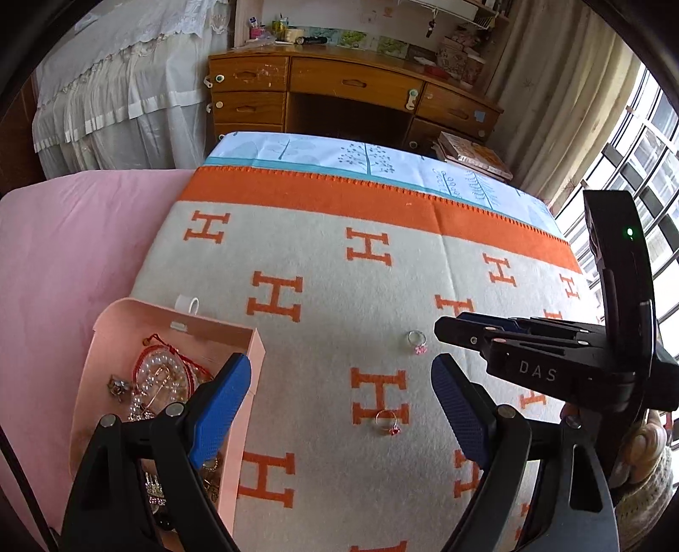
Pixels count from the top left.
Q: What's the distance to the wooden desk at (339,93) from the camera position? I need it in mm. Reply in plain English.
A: Somewhere near 782 mm.
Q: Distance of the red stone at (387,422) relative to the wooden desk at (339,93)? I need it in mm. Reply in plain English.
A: Estimated: 1025 mm.
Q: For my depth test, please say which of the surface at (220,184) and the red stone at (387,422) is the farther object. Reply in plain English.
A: The farther one is the surface at (220,184).
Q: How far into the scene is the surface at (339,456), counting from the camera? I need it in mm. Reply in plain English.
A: Its depth is about 161 mm.
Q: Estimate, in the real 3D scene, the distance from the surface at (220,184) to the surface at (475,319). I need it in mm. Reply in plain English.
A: It comes to 316 mm.
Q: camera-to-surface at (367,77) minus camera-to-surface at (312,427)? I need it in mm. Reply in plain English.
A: by 542 mm
